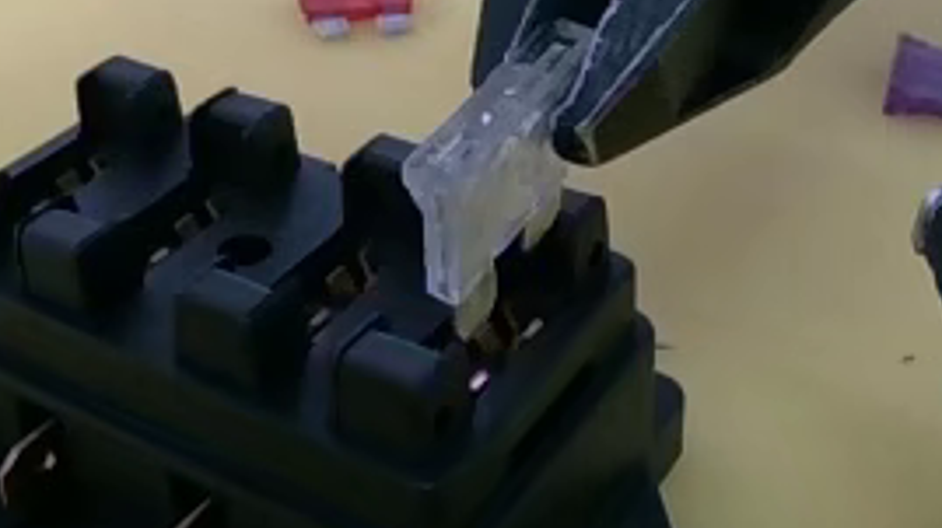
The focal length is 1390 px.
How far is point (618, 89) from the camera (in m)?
0.095
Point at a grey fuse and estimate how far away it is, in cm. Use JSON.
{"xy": [488, 176], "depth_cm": 9.6}
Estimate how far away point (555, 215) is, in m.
0.109
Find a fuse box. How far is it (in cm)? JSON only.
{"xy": [306, 459], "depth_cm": 10.6}
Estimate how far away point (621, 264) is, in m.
0.117
